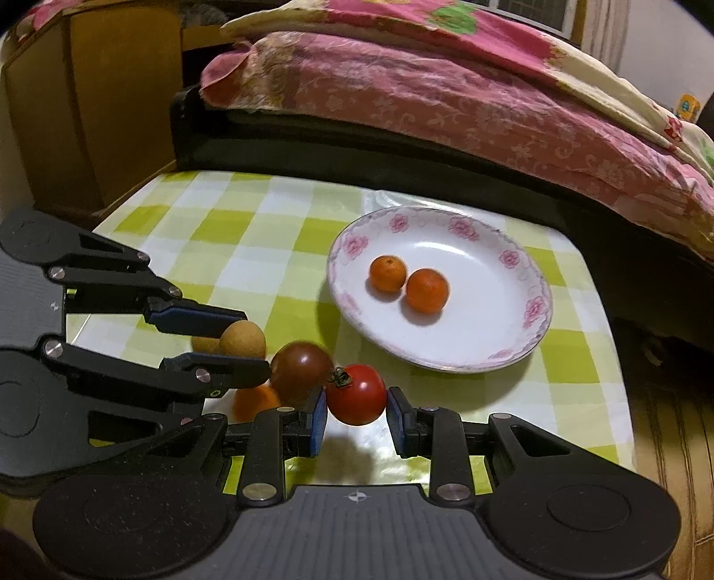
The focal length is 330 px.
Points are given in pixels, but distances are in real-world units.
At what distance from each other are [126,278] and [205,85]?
33.6cm

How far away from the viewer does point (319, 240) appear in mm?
310

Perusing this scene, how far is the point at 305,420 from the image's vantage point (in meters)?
0.11

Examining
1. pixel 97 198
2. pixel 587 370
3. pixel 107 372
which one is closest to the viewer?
pixel 107 372

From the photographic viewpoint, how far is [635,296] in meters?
0.37

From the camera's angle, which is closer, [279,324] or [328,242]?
[279,324]

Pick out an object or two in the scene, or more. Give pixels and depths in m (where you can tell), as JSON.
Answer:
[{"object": "tan longan", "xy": [243, 340], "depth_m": 0.156}, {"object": "dark tomato", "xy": [300, 371], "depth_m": 0.183}, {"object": "pink quilt", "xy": [469, 98], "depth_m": 0.285}, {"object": "wooden cabinet", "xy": [89, 112]}, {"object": "red cherry tomato", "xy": [356, 394], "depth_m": 0.134}]

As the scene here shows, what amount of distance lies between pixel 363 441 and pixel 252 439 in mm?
124

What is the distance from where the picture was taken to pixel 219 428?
8.3cm

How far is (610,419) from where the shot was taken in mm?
196

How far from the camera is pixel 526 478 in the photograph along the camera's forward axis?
2.11 inches

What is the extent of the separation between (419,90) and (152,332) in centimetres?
34.9

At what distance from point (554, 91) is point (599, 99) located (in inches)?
2.80

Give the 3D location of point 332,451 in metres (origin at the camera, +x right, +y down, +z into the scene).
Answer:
(-0.016, 0.081, 0.185)

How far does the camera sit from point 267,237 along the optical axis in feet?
1.01

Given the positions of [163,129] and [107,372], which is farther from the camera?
[163,129]

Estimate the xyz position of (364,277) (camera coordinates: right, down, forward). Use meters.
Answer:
(0.004, -0.030, 0.269)

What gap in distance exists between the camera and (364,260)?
278 mm
